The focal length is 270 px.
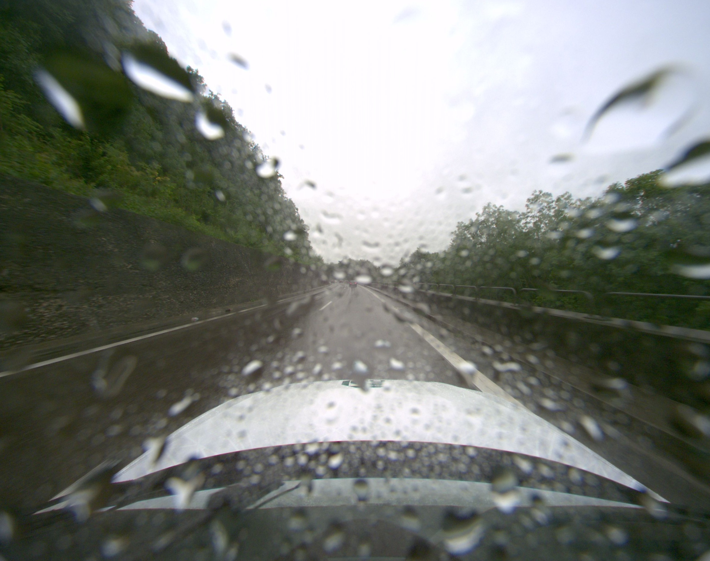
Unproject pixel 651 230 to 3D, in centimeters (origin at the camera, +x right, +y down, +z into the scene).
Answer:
(1368, -222, 1246)

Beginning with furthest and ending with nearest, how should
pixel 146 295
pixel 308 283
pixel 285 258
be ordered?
pixel 308 283
pixel 285 258
pixel 146 295

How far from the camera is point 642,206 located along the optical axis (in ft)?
47.7

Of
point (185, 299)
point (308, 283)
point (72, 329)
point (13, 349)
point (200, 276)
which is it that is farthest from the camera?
point (308, 283)

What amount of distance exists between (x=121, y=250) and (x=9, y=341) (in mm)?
4295

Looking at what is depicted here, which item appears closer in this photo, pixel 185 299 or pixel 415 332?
pixel 415 332

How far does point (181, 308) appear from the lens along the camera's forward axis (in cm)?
1136

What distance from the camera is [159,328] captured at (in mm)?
8955

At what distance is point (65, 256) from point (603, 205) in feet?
82.7

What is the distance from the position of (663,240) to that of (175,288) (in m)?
23.2

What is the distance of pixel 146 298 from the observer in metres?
9.66

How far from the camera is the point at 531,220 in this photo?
23521mm

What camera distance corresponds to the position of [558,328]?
4.43m

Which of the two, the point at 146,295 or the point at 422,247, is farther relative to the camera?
the point at 422,247

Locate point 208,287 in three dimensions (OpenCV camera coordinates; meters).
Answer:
(-7.87, 0.44, 13.80)

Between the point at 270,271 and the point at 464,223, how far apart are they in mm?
22644

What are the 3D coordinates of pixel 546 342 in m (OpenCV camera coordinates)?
(3.37, 1.14, 4.80)

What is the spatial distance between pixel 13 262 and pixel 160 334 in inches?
134

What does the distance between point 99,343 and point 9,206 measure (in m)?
3.83

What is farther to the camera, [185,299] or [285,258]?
[285,258]

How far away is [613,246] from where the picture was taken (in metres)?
13.7

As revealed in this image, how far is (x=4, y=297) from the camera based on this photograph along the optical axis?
593cm

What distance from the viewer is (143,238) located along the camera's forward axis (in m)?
10.4
